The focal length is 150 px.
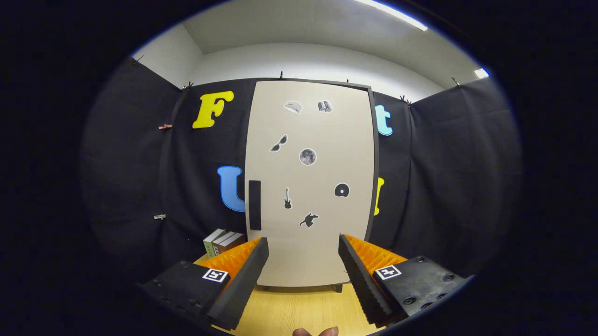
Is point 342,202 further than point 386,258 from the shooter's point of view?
Yes

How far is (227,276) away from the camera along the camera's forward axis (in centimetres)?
6.7

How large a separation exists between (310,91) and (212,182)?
0.80m

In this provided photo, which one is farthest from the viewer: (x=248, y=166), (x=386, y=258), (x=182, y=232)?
(x=182, y=232)

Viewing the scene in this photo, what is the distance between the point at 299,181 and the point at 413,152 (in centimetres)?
106.1

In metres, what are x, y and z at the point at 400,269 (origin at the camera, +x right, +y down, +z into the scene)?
(0.062, 0.069, 0.062)

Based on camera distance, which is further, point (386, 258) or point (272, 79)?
point (272, 79)

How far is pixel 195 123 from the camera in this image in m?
0.81

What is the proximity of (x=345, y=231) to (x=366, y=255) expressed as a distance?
34.6cm

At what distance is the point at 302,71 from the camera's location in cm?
94.2

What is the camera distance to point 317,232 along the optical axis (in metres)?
0.40

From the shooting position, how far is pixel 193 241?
2.577 ft

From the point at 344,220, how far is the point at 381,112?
101.8 centimetres

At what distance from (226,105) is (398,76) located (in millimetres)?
1612

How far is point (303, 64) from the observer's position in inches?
37.13

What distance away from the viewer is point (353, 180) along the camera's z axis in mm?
416

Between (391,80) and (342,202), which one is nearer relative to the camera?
(342,202)

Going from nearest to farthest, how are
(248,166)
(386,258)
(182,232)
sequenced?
(386,258), (248,166), (182,232)

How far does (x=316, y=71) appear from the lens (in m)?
0.95

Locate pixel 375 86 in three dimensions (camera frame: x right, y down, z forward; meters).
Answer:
(0.613, -0.845, 0.989)

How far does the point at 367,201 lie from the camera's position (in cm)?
41.7

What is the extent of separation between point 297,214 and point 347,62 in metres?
1.47

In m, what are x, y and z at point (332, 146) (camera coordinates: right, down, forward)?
(0.082, -0.086, 0.410)
